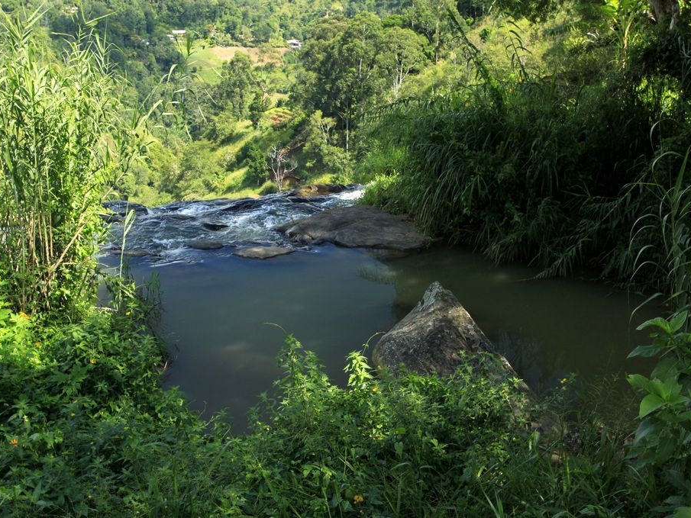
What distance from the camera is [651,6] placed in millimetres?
6907

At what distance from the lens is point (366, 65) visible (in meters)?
33.0

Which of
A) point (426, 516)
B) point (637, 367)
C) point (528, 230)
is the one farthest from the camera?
point (528, 230)

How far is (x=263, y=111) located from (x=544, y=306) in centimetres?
4345

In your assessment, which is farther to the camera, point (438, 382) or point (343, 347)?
point (343, 347)

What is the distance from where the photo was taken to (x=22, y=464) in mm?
2410

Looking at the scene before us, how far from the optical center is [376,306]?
5.58 m

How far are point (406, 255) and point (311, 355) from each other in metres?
4.14

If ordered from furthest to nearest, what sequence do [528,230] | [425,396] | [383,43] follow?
1. [383,43]
2. [528,230]
3. [425,396]

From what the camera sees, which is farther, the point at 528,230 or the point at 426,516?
the point at 528,230

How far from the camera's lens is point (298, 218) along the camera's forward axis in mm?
9771

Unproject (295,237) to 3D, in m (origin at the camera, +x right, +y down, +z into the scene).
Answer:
(-0.71, -0.30, 8.12)

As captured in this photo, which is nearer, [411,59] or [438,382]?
[438,382]

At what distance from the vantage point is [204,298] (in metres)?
5.84

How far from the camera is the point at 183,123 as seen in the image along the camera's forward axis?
3778mm

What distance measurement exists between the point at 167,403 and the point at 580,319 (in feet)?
11.6

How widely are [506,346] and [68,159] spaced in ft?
11.8

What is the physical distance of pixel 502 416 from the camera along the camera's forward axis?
108 inches

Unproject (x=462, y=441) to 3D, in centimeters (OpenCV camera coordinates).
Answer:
(52, 81, 256)

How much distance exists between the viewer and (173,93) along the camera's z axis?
159 inches

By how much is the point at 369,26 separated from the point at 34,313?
33825mm

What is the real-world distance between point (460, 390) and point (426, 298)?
2.01 metres

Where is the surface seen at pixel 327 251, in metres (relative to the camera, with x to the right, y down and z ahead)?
(-0.24, -0.10, 7.43)
